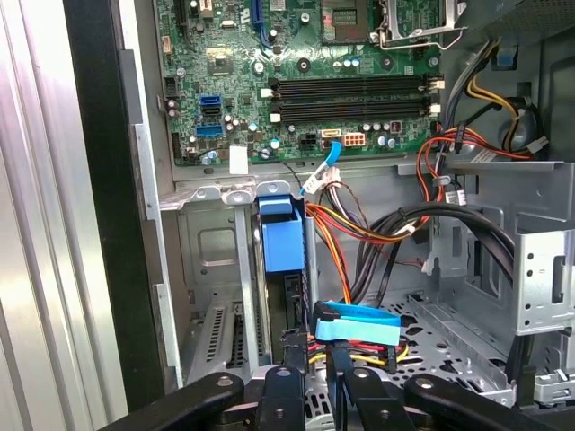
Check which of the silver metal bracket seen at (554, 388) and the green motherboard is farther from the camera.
The green motherboard.

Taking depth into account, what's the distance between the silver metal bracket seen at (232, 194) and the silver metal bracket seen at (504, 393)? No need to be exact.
197 mm.

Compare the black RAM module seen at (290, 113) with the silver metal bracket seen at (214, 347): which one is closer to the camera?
The silver metal bracket.

